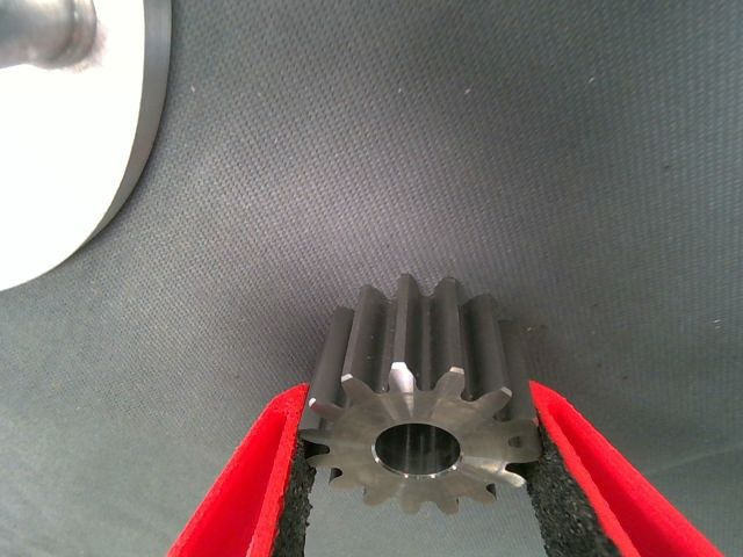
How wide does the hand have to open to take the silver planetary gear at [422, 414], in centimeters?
Approx. 4.1 centimeters
